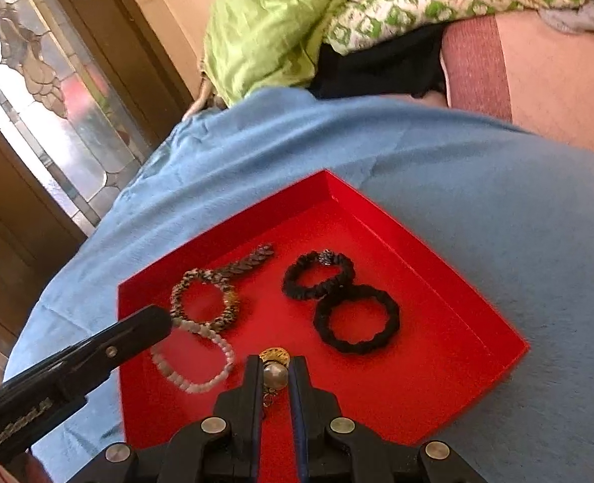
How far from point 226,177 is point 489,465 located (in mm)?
408

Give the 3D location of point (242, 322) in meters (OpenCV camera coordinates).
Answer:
(-0.042, 0.063, 0.231)

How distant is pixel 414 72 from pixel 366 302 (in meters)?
0.432

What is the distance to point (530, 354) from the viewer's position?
145 millimetres

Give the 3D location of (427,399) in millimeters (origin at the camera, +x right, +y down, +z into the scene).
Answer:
(78, 88, 151)

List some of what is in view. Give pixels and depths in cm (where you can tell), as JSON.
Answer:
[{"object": "leopard-print scrunchie", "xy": [204, 299], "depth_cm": 25.9}, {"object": "sheet", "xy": [528, 219], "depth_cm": 22.2}, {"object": "silver-and-gold earring", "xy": [275, 371]}, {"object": "red tray", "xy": [468, 299], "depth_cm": 16.5}, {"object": "white bead bracelet", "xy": [196, 360]}, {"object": "glazed wooden door", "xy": [0, 103]}]

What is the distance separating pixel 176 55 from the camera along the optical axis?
89.1 cm

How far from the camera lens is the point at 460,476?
0.049 metres

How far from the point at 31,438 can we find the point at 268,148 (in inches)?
15.69

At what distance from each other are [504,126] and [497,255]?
0.265m

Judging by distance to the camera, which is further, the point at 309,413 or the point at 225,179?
the point at 225,179

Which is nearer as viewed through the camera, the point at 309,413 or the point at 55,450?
the point at 309,413

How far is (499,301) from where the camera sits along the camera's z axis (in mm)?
180

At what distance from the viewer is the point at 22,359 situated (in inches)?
11.24

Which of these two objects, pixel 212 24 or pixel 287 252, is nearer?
pixel 287 252

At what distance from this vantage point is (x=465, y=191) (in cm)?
27.1

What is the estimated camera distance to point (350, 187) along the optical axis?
10.31 inches

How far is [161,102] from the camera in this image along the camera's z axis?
90.9cm
